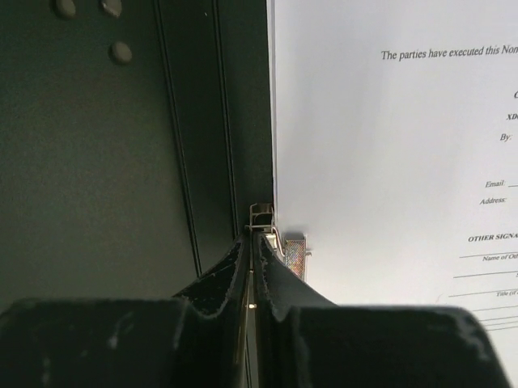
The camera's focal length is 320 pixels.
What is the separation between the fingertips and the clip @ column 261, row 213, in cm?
About 1.4 cm from the clip @ column 261, row 213.
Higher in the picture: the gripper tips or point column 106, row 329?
In the picture, the gripper tips appear higher than point column 106, row 329.
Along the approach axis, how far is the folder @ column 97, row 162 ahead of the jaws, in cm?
1.4 cm more.
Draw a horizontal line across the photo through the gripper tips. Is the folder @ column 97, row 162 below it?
No.
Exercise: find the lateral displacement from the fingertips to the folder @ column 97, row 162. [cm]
6.3 cm left, approximately.
